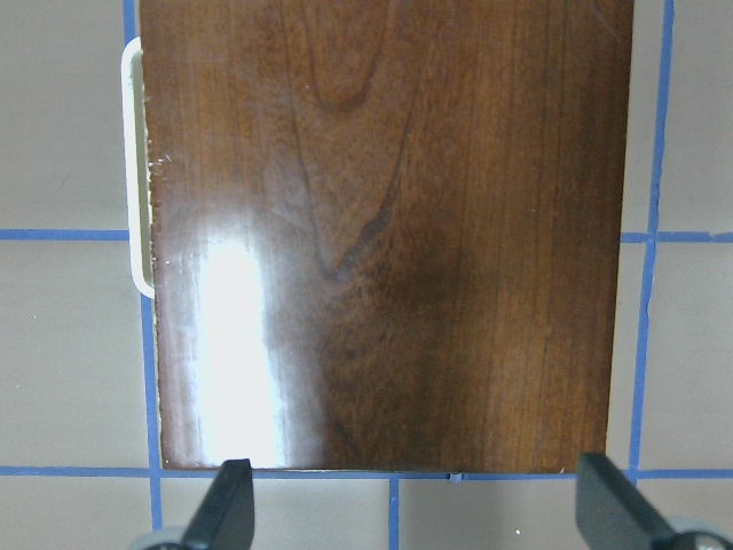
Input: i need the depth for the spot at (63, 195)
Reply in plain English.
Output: 498 millimeters or so.
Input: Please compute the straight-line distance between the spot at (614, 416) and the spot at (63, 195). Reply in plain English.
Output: About 576 millimeters apart.
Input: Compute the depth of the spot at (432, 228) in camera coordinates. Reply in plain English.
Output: The camera is 293 millimeters from the spot at (432, 228).
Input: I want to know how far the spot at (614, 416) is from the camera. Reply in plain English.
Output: That's 531 millimeters.
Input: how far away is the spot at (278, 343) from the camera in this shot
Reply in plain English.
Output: It's roughly 300 millimeters from the lens.
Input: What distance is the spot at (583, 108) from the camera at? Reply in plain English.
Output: Depth: 286 millimeters.
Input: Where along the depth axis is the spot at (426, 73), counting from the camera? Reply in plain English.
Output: About 282 millimeters from the camera.
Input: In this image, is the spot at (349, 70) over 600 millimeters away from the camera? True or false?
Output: false
